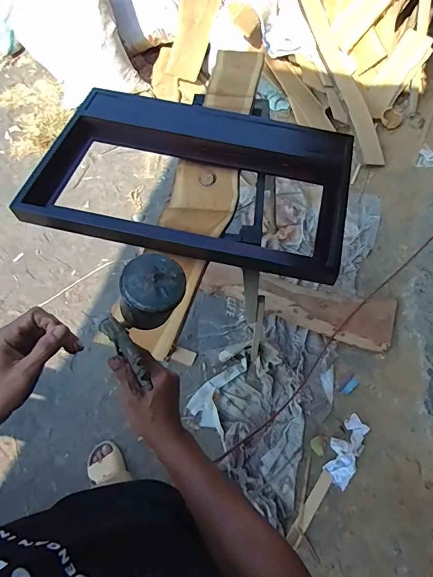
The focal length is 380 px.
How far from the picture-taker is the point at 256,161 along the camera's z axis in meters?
1.002

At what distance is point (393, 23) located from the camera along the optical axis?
1.953 meters

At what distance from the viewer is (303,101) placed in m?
2.036

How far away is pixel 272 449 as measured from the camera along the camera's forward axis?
4.586 ft

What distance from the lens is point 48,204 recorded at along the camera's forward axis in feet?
3.057

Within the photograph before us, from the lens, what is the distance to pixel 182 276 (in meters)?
0.503

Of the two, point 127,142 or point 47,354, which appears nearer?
point 47,354

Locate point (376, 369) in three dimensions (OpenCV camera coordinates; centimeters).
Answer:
(64.1, 32.2, 148.2)

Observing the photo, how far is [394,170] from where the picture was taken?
185.6 centimetres

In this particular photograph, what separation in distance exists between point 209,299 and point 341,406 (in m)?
0.678

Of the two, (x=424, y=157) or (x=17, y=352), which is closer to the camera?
(x=17, y=352)

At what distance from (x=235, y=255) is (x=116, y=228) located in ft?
0.942

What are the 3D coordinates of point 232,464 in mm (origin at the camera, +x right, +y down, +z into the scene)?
(60, 612, 1372)

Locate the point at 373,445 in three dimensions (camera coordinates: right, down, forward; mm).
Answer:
(570, 562, 1362)

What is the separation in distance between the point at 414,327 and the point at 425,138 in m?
1.115

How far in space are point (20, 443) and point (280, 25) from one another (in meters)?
2.213

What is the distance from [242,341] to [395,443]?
65.8 cm

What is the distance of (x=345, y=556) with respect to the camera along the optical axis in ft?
4.040

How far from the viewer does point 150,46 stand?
2.185 m

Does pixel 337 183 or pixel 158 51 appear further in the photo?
pixel 158 51

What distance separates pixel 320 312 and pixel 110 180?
123.6cm

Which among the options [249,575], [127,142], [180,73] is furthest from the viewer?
[180,73]

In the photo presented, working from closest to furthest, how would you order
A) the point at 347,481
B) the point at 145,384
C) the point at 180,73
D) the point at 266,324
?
the point at 145,384 → the point at 347,481 → the point at 266,324 → the point at 180,73
